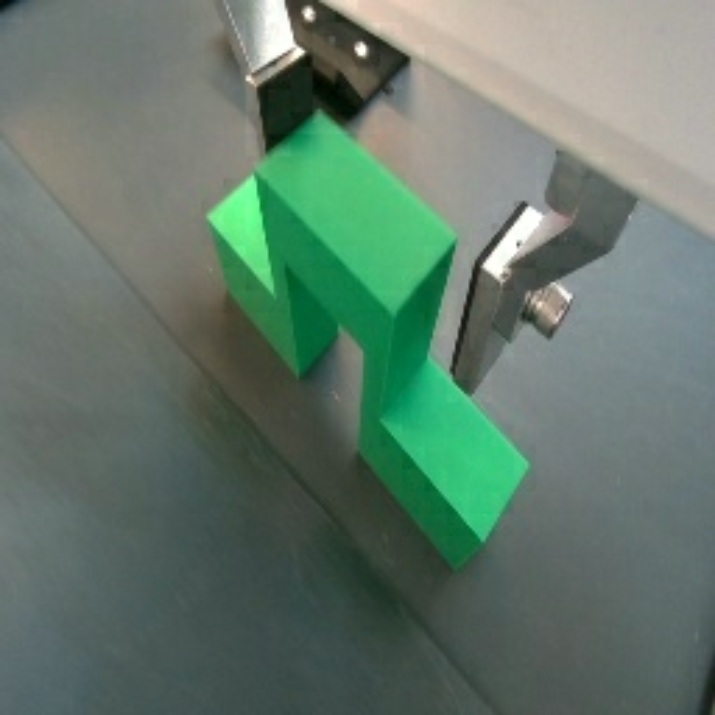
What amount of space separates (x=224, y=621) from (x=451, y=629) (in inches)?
3.94

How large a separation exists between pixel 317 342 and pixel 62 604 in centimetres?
13.4

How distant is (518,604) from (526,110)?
168 millimetres

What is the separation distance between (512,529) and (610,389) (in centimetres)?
8.2

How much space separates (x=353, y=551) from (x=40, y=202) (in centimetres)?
22.7

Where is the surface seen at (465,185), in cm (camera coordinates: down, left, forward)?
(-8.2, -7.4, 27.8)

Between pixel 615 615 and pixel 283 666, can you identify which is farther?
pixel 615 615

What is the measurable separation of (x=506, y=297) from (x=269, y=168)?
0.280ft

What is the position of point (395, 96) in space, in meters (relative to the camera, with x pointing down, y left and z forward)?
(-0.140, -0.033, 0.309)

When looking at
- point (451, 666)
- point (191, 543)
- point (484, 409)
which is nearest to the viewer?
point (191, 543)

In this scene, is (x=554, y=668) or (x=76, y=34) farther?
(x=76, y=34)

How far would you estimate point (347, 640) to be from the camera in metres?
0.15

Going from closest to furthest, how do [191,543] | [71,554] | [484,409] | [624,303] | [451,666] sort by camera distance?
[71,554] → [191,543] → [451,666] → [484,409] → [624,303]

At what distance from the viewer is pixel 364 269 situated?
5.00 inches

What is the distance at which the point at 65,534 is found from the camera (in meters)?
0.12

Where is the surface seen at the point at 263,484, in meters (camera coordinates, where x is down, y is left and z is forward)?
(0.040, 0.035, 0.180)

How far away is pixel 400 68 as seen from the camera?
1.040 feet

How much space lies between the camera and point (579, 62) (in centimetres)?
6.1

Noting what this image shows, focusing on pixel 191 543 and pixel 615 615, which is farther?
pixel 615 615

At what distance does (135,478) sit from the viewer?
0.15 meters

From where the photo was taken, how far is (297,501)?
0.18 metres

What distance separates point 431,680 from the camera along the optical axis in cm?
15.8

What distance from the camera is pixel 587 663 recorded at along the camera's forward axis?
0.590ft
